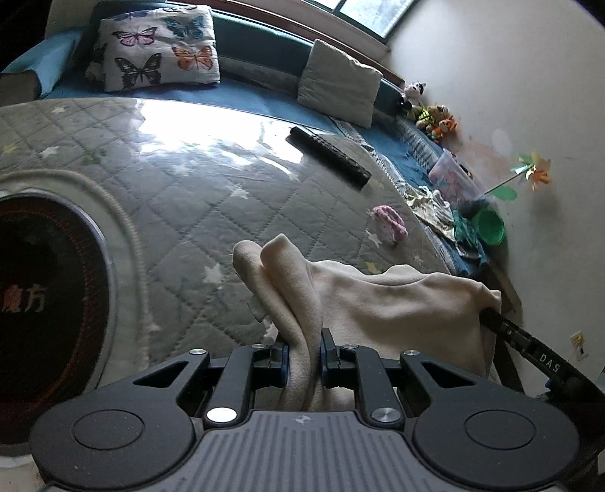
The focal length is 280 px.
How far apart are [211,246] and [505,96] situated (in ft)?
7.252

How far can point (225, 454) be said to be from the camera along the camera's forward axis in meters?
0.046

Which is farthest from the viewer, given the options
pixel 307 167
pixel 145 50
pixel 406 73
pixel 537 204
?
pixel 406 73

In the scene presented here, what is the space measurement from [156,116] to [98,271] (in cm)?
27.0

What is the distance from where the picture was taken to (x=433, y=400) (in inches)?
2.47

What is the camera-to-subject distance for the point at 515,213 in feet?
4.693

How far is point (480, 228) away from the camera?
4.999 feet

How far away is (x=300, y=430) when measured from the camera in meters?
0.056

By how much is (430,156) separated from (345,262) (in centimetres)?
183.4

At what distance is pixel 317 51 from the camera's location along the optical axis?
1382mm

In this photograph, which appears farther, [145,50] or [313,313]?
[145,50]

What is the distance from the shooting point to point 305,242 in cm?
32.1

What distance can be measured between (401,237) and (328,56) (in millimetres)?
1623

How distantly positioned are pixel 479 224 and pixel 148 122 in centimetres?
179.2

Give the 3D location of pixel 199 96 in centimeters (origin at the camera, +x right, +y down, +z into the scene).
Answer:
(-48.4, -77.6, 105.4)

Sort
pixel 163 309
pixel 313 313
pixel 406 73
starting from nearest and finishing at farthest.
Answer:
1. pixel 313 313
2. pixel 163 309
3. pixel 406 73

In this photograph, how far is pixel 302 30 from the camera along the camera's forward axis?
156.6 cm

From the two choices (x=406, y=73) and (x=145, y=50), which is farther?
(x=406, y=73)

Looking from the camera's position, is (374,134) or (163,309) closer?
(163,309)

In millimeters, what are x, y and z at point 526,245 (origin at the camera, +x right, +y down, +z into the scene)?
(1402, -137, 1382)

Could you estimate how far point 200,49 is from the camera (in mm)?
1002

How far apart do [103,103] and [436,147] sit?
2.062 m

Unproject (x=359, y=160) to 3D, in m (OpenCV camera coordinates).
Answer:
(0.111, -0.215, 0.538)
